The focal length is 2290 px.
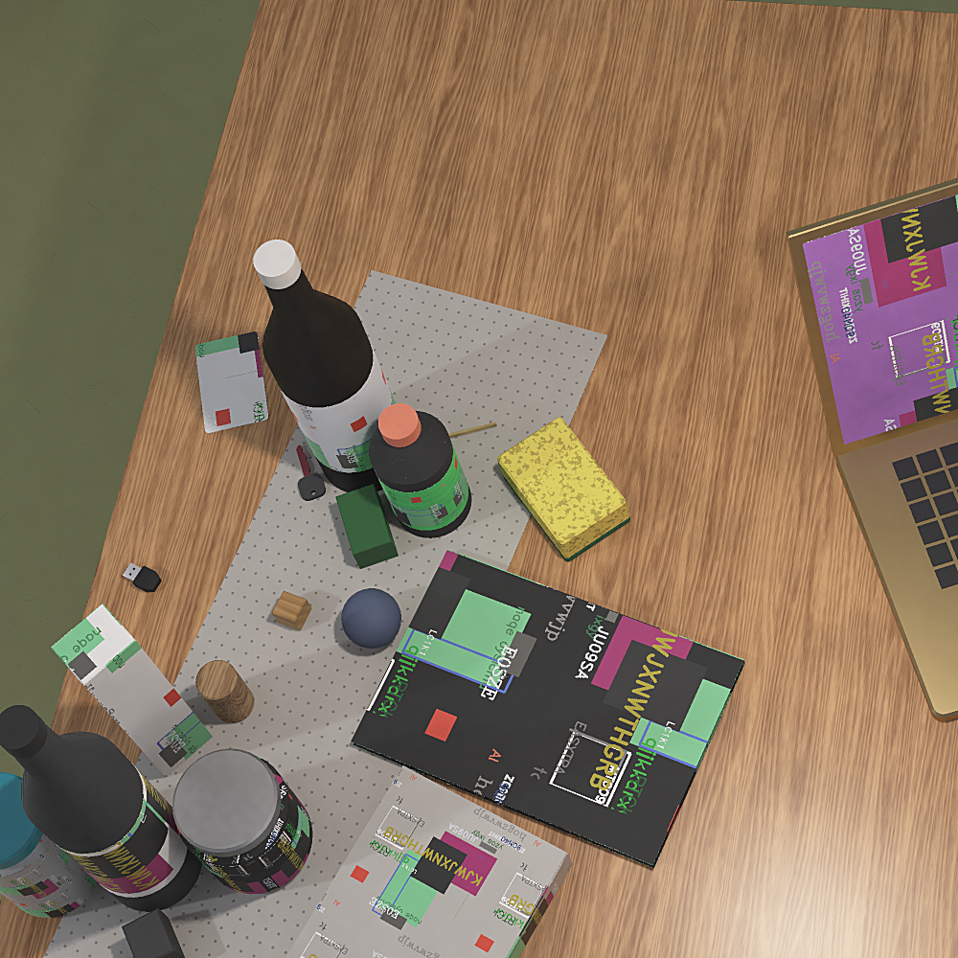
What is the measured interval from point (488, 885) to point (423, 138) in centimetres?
67.5

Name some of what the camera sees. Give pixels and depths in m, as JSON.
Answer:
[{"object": "box", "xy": [132, 690], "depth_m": 1.633}, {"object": "block", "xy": [366, 526], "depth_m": 1.791}]

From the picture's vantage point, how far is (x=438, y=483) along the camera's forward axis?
173.7 cm

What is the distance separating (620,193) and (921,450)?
349 millimetres

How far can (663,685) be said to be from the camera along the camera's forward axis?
5.621ft

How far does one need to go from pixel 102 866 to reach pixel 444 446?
398mm

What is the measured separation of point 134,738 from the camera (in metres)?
1.68

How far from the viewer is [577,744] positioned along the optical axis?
5.591 feet

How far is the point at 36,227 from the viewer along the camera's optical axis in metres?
2.95

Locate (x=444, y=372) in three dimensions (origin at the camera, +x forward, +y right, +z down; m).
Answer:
(1.874, -0.029, -0.087)

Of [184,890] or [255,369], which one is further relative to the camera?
[255,369]

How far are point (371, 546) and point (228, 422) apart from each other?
7.43 inches

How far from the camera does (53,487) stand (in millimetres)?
2778

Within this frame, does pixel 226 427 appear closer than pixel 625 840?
No

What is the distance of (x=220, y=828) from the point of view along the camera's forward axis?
1.62 meters

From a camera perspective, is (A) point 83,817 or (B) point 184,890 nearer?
(A) point 83,817

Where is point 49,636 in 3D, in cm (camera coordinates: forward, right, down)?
(269.0, -50.4, 18.5)

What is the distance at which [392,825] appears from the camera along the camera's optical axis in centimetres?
168.2
